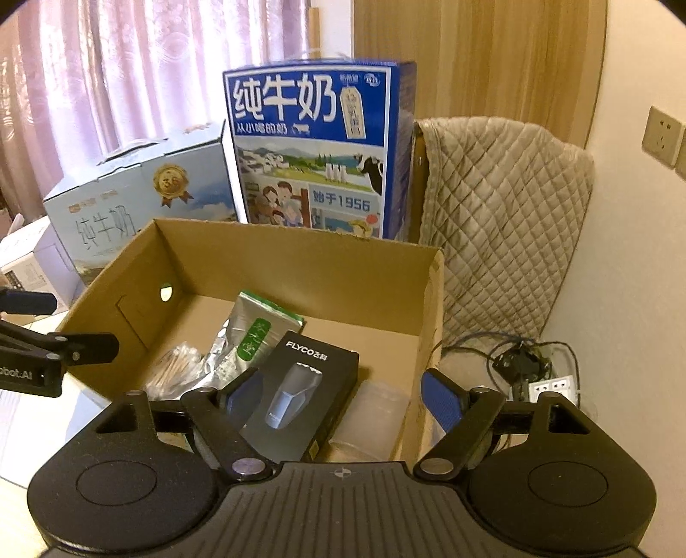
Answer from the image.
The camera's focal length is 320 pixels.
Depth order question: does the spot at (317,441) come after the spot at (393,52) going away from the camera?
Answer:
no
What's the distance to the spot at (266,340) from the camera position?
Answer:
It's about 12.9 inches away.
Give me the depth of the spot at (562,279).
Answer:
24.9 inches from the camera.
Tell me which of the spot at (558,160) and the spot at (570,368) is more distant from the lens.
Answer:
The spot at (570,368) is farther.
What is the distance between the camera and the spot at (210,441)?
Answer:
Estimated at 2.5 inches.
